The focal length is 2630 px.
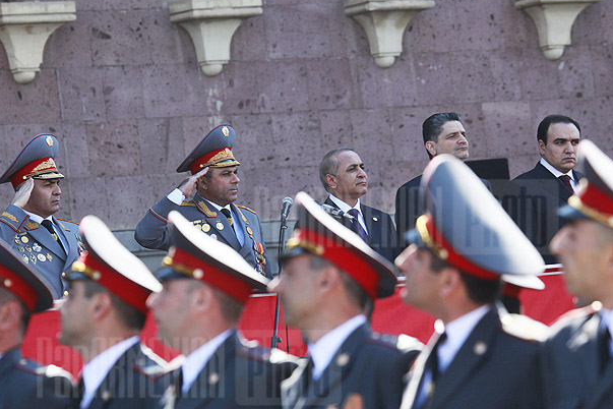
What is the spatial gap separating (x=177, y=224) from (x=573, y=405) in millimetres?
2284

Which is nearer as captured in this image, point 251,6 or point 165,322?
point 165,322

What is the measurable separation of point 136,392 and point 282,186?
42.8ft

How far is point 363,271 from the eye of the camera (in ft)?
27.7

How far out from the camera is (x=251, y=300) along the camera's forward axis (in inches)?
517

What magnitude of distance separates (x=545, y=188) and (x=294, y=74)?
5951 millimetres

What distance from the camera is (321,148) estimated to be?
72.4ft

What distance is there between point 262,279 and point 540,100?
1439 centimetres

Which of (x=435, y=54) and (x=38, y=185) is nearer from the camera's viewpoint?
(x=38, y=185)

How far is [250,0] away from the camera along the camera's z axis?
2116 centimetres

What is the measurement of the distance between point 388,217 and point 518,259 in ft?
32.7

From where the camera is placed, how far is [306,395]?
816 cm

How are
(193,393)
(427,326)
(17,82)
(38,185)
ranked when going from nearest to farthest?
(193,393), (427,326), (38,185), (17,82)

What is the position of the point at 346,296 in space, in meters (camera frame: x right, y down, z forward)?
(0.13, 0.29, 8.35)

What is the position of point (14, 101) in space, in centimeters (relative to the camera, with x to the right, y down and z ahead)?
(-229, -81, 2060)

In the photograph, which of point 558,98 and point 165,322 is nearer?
point 165,322

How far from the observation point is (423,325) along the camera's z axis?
13.0 metres

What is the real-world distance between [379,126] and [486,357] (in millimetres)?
15020

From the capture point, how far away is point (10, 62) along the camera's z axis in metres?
20.4

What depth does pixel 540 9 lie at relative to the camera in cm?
2302

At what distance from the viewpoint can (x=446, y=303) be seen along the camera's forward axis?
7670 mm

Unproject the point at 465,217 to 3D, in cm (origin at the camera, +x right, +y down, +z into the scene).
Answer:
(46, 4, 760)

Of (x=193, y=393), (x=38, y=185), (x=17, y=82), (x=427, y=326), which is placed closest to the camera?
(x=193, y=393)
